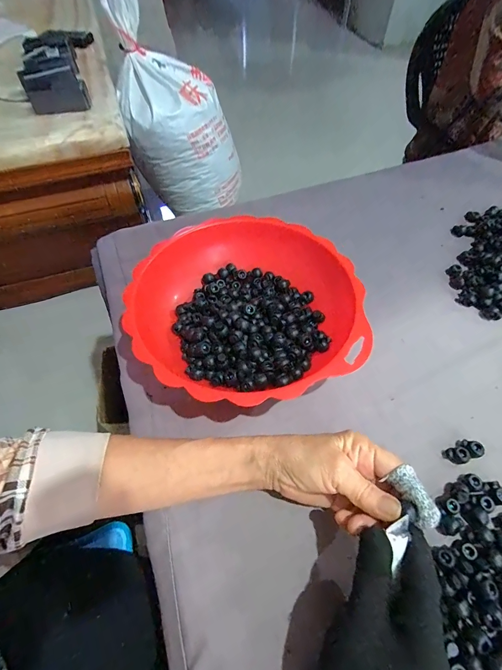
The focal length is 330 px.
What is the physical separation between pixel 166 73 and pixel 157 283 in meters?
0.978

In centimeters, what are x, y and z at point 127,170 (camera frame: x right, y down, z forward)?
(-33.8, -44.9, 91.0)

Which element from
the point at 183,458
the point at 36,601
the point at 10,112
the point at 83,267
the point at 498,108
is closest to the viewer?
the point at 183,458

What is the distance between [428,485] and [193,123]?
1137 millimetres

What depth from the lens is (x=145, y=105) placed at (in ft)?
3.265

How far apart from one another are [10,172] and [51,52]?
0.477 m

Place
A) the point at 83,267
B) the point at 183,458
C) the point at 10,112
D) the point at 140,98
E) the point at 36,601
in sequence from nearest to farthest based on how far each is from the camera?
the point at 183,458 → the point at 36,601 → the point at 10,112 → the point at 140,98 → the point at 83,267

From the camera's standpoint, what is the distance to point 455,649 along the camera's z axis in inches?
9.28

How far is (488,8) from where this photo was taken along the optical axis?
1.936 feet

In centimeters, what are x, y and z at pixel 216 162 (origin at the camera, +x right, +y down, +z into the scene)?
(-11.7, -58.5, 113.3)

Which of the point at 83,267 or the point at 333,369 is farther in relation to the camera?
the point at 83,267

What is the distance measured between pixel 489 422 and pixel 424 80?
86.0cm

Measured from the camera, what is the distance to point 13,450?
265 millimetres

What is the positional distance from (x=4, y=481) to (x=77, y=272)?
1.045 meters

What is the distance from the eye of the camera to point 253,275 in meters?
0.438

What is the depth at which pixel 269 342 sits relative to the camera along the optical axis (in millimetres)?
362

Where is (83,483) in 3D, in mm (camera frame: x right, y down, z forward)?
(-134, 119, 268)

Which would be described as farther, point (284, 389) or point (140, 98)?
point (140, 98)

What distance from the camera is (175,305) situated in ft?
1.309

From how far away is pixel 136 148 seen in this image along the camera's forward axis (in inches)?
42.70

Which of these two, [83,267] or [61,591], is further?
[83,267]

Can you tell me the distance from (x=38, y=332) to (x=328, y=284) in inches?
46.20

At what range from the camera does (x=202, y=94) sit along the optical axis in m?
1.076
